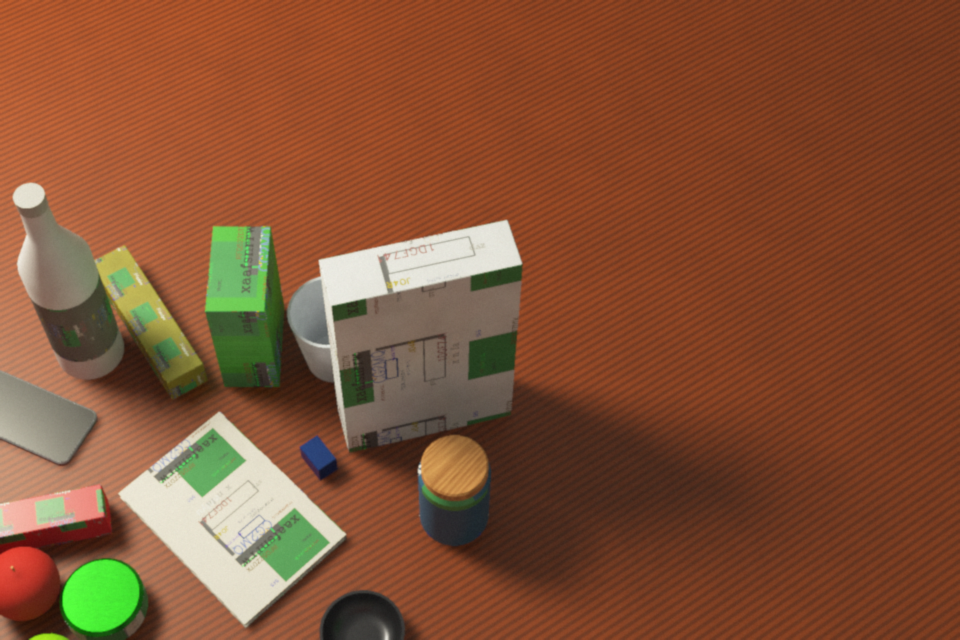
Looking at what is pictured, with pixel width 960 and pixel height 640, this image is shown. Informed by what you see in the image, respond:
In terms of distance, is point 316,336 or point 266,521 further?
point 316,336

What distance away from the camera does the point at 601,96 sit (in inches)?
76.46

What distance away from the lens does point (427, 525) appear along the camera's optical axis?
5.242 ft

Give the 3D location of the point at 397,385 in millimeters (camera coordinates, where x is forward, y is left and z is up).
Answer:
(1572, 86, -68)

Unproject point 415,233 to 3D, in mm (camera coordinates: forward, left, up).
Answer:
(1826, 78, 104)

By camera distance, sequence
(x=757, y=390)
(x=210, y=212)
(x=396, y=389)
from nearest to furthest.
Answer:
(x=396, y=389), (x=757, y=390), (x=210, y=212)

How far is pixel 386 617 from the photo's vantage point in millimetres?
1566

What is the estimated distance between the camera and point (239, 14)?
6.569 feet

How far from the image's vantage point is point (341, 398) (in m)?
1.581

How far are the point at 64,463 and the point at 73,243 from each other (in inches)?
10.17

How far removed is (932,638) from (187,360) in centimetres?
85.2

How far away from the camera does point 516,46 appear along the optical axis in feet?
6.506

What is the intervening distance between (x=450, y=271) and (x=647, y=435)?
0.379 m

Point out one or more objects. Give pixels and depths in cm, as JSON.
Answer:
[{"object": "can", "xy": [104, 600], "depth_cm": 154.2}, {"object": "book", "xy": [233, 518], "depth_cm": 161.7}]

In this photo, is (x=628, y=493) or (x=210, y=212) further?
(x=210, y=212)

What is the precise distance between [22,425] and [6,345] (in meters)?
0.113

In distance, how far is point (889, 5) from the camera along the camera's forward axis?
80.05 inches

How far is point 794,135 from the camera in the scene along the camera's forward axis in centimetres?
191.5
